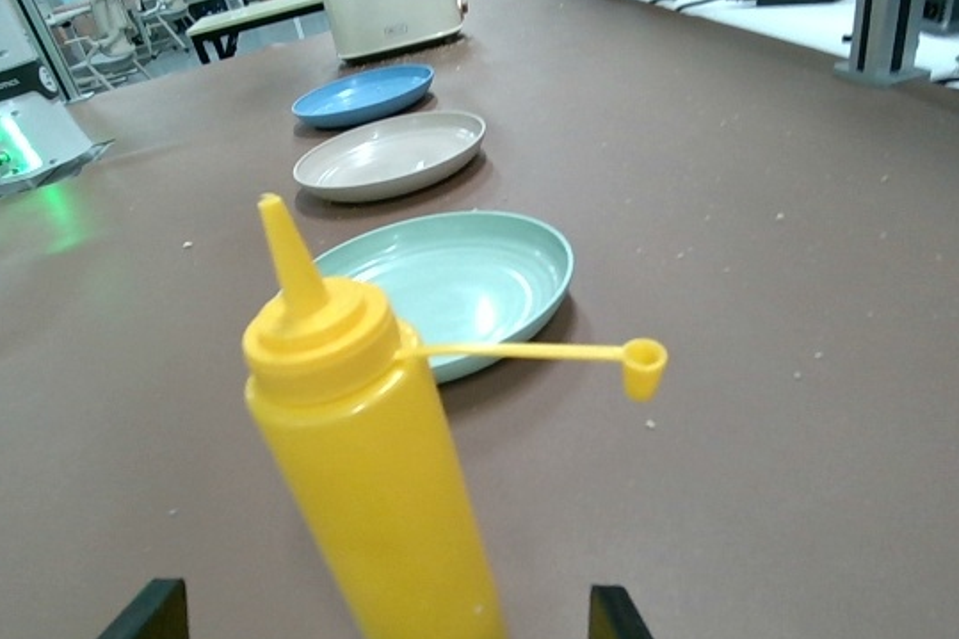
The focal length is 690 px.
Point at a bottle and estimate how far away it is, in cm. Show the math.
Location: (374, 508)
Opposite edges: (290, 489), (444, 411)
Apparent span = √((444 − 290)² + (489 − 411)²) = 173 px
Physical span ≈ 4.5 cm
Depth = focal length × physical span / apparent span = 690 × 4.5 / 173 = 17.9 cm
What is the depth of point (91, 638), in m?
0.293
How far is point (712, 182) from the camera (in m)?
0.528
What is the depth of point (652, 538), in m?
0.275
